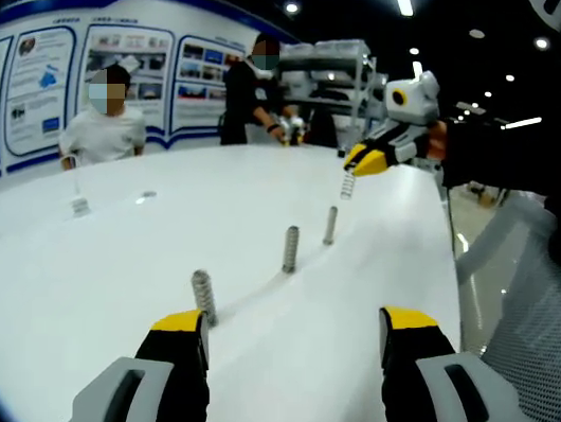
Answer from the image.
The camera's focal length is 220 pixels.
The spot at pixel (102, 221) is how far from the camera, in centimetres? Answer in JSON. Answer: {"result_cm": 31.1}
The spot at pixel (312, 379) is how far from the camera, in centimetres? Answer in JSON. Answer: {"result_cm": 13.6}
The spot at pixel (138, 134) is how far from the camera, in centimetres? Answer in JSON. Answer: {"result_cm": 102.9}
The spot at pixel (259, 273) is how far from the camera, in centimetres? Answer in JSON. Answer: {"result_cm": 25.9}
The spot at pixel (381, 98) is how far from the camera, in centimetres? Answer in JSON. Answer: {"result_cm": 297.9}
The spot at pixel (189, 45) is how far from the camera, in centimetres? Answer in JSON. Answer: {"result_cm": 173.2}
